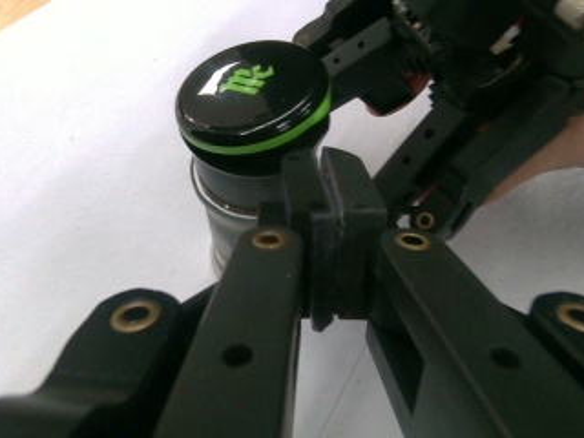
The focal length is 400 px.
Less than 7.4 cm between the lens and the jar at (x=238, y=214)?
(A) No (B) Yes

(A)

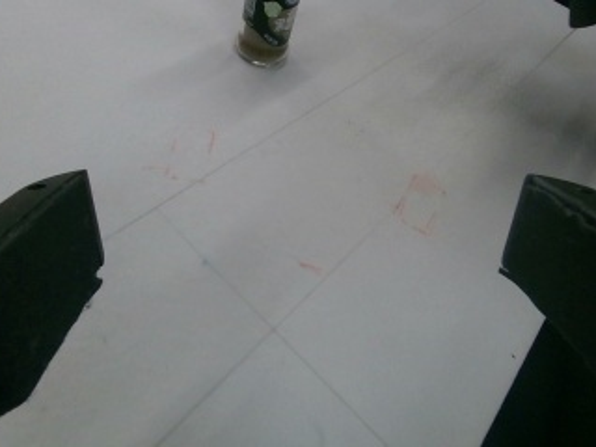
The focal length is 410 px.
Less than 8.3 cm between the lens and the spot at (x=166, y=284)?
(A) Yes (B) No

(B)

